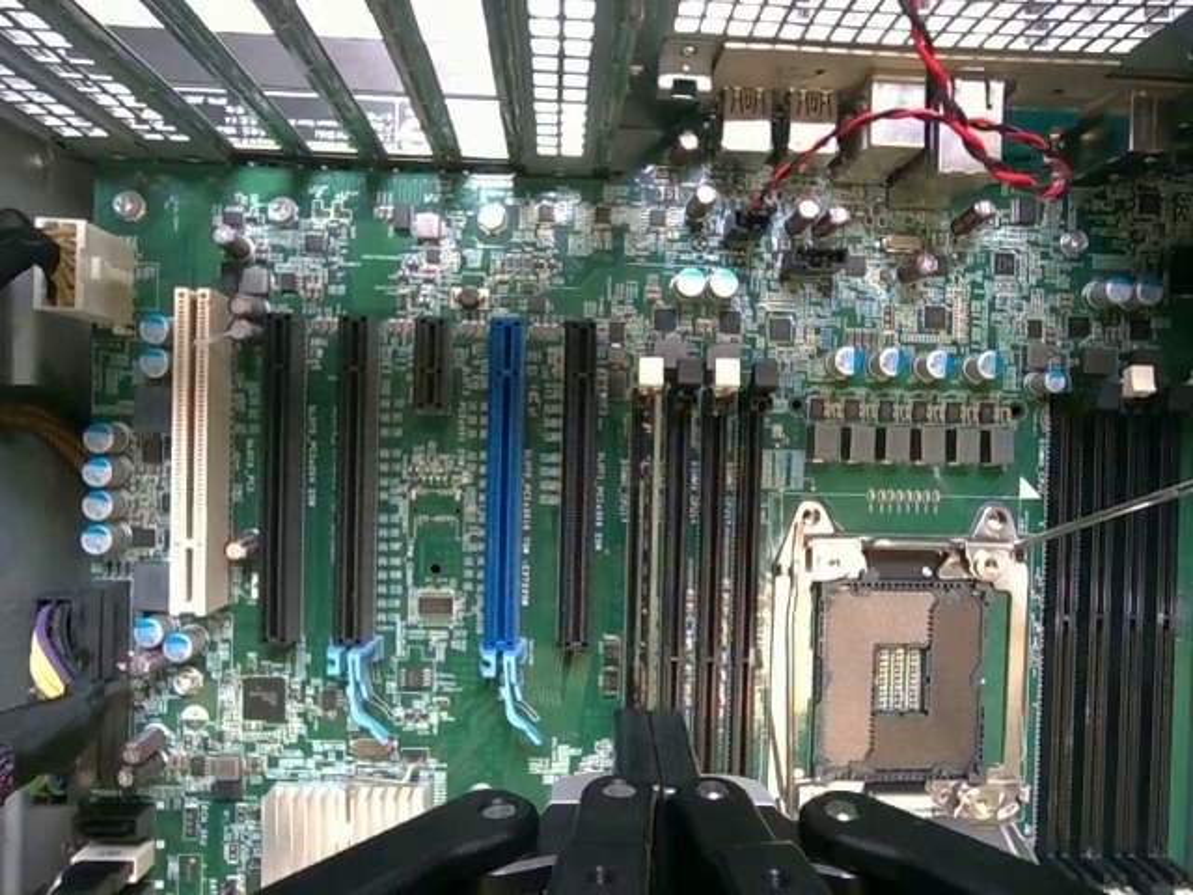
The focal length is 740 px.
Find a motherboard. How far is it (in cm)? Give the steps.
Pixel: (498, 461)
Edges: (88, 530), (1175, 530)
Span in the image = 1175 - 88 = 1087 px
Physical span ≈ 31.2 cm
Distance from the camera = focal length * physical span / span in the image = 740 * 31.2 / 1087 = 21.2 cm
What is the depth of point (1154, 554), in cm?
21.8
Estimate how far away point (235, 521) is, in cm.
20.7
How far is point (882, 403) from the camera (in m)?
0.21
